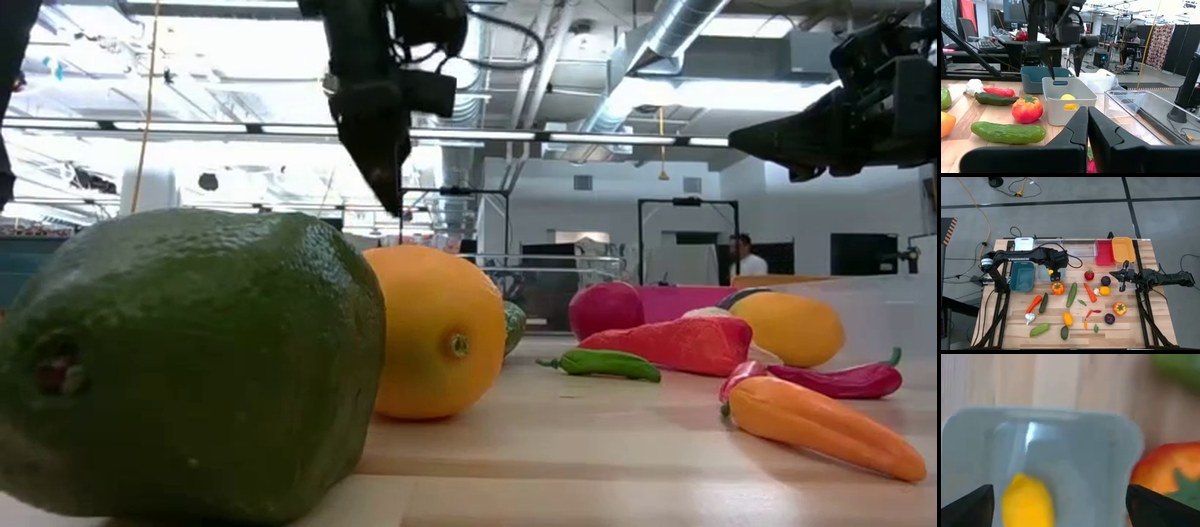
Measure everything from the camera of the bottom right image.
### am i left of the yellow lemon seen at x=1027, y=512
no

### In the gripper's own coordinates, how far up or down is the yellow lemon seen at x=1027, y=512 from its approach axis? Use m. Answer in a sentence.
Viewed through the wrist-mounted camera, the yellow lemon seen at x=1027, y=512 is displaced vertically from the gripper's boresight by 0.060 meters down.

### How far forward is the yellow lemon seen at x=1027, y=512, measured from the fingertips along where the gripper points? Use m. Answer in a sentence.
The approach depth from the fingertips to the yellow lemon seen at x=1027, y=512 is about 0.077 meters.

